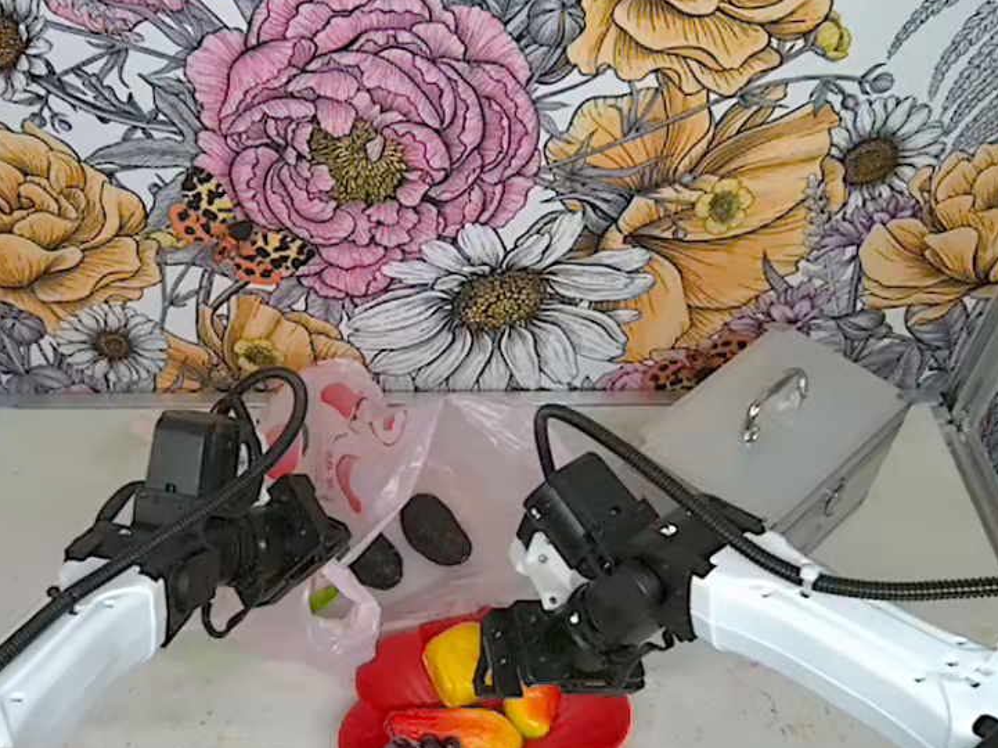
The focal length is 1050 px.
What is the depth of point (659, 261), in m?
1.148
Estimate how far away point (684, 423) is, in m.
0.999
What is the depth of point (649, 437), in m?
0.991
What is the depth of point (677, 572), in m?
0.616
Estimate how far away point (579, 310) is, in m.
1.201
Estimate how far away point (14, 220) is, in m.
1.107
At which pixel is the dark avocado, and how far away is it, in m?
(427, 521), 1.085 m
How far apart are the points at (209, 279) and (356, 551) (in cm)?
42.2
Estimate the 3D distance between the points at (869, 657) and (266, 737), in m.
0.587
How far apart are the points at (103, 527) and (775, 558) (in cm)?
41.1
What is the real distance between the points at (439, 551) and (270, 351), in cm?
34.6
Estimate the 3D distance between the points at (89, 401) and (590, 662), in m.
0.788
